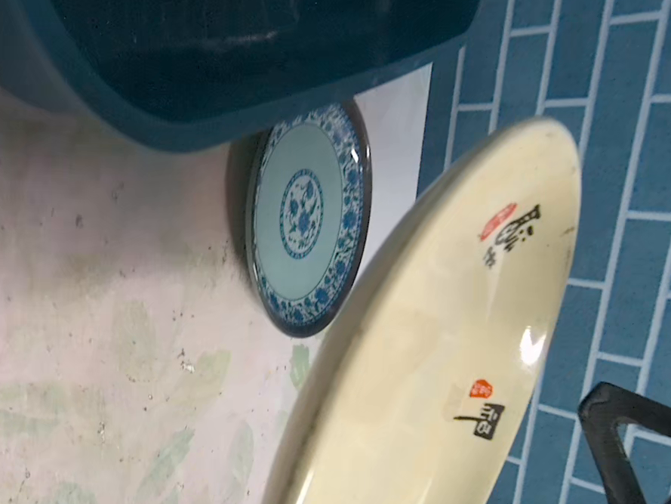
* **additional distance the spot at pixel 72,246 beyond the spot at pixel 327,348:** 10.9 cm
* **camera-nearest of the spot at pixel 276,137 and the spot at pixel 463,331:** The spot at pixel 463,331
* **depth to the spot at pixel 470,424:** 18.8 cm
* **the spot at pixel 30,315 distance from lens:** 17.7 cm
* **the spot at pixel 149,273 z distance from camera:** 22.9 cm
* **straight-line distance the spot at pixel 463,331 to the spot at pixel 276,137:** 17.7 cm
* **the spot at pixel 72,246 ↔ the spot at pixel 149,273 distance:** 4.3 cm
